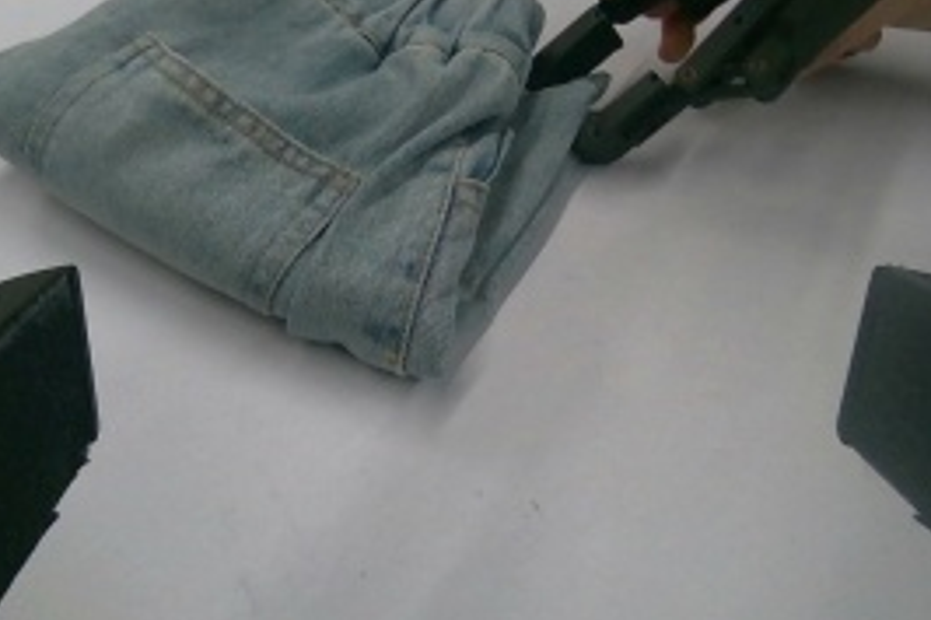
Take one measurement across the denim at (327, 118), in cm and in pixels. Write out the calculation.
True span ~ 17.3 cm
Endpoints: (112, 0), (545, 238)
Span in pixels = sqrt((545 - 112)**2 + (238 - 0)**2) = 494 px
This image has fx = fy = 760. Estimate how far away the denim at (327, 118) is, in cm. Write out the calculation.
Distance from the camera = focal length * true span / span in pixels = 760 * 17.3 / 494 = 26.6 cm
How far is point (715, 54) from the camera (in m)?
0.264
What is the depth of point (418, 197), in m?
0.226
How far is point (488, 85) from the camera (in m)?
0.250
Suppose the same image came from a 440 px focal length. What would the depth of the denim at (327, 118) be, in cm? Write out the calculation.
Distance from the camera = focal length * true span / span in pixels = 440 * 17.3 / 494 = 15.4 cm
